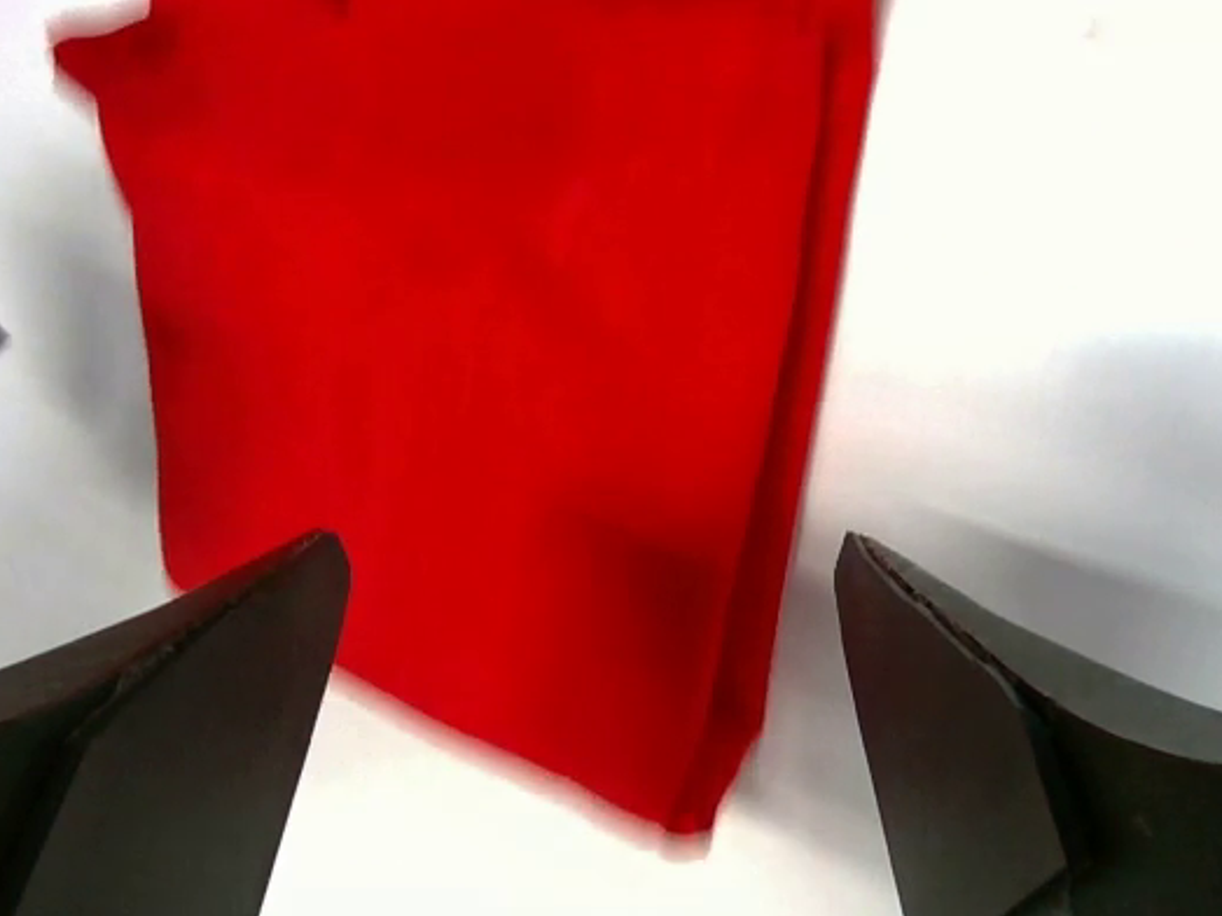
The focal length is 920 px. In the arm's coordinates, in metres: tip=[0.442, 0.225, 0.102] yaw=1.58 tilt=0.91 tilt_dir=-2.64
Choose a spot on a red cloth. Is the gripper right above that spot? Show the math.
Red cloth: at (484, 157)
Where the gripper would land: (772, 492)
Gap right in the image ≈ -0.080 m
Gap up in the image ≈ 0.083 m
Image right, in the arm's axes = (cos(yaw), sin(yaw)) = (cos(1.58), sin(1.58)) = (-0.009, 1.000)
Image up, in the arm's axes = (-sin(yaw), cos(yaw)) = (-1.000, -0.009)
Move = gap right · image right + gap up · image up = -0.080 · (-0.009, 1.000) + 0.083 · (-1.000, -0.009) = (-0.082, -0.081) m
Goal = tip + move = (0.442, 0.225) + (-0.082, -0.081) = (0.360, 0.144) m
Distance to move = √((-0.082)² + (-0.081)²) = 0.115 m
Lined up (within 0.02 m)? 0.115 ≥ 0.02, so no
